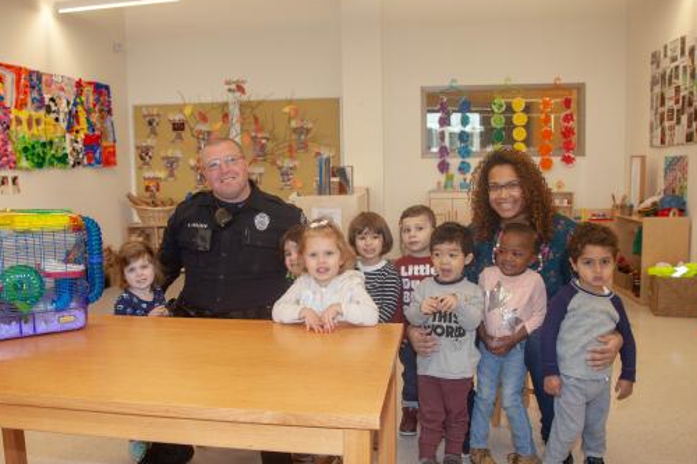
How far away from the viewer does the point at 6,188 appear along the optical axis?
538cm

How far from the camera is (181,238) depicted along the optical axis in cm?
260

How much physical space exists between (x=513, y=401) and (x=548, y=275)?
51cm

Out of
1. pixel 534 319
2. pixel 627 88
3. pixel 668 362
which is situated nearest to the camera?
pixel 534 319

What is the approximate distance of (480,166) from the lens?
2636 mm

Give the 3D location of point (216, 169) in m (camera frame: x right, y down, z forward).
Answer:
(-0.54, -0.25, 2.48)

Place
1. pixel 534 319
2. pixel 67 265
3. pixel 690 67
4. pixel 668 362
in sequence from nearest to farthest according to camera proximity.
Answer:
pixel 67 265, pixel 534 319, pixel 668 362, pixel 690 67

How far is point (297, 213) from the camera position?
2.67 metres

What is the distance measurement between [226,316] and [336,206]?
233 cm

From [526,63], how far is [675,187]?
2.16 m

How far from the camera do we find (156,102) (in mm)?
7328

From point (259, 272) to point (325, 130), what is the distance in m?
4.71

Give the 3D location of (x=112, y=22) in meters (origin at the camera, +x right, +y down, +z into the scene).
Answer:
(-2.71, -2.40, 6.99)

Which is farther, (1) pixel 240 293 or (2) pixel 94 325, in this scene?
(1) pixel 240 293

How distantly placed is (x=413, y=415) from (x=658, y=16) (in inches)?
192

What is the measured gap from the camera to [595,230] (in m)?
2.18

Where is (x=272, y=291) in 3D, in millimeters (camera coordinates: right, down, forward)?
(-321, 253, 2581)

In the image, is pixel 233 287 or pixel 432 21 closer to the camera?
pixel 233 287

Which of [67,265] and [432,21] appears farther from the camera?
[432,21]

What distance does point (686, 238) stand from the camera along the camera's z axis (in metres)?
5.18

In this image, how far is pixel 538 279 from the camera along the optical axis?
2.34 metres

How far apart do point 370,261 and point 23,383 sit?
4.64 ft

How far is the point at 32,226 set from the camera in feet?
6.22
